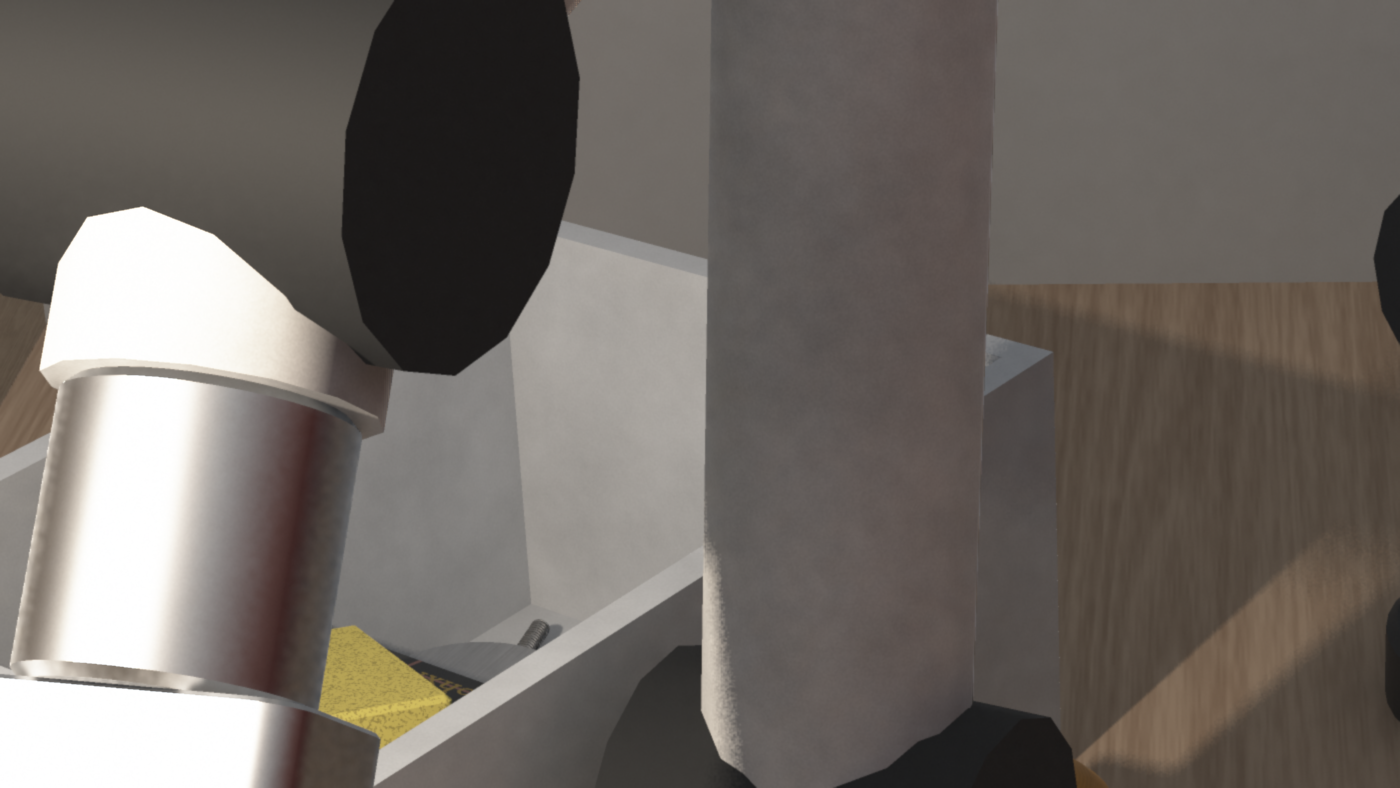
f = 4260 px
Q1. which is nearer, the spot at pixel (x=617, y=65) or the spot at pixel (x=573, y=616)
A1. The spot at pixel (x=573, y=616).

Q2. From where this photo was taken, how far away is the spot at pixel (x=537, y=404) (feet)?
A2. 5.5 feet.

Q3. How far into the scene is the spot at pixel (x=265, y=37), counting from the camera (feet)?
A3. 3.2 feet.

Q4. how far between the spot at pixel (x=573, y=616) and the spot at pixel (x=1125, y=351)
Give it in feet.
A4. 1.1 feet.

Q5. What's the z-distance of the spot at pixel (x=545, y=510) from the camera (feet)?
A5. 5.5 feet.

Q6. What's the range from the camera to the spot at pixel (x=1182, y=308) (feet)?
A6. 6.4 feet.

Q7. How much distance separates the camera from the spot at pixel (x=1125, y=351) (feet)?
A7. 6.3 feet.

